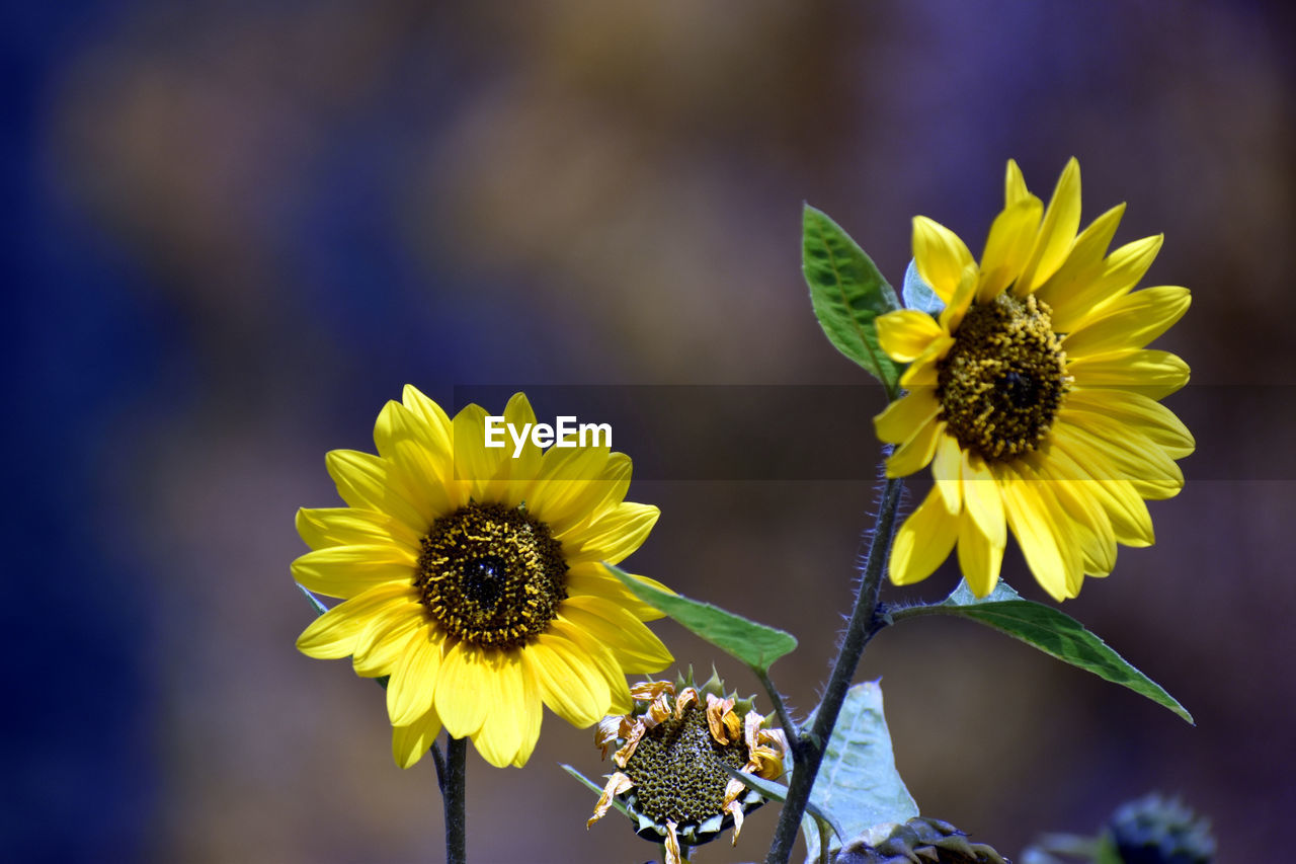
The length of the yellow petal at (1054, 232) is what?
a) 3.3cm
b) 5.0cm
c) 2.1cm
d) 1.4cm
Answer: a
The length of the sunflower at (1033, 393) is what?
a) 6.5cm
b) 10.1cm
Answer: b
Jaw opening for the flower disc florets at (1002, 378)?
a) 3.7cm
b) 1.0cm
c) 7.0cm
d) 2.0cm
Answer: a
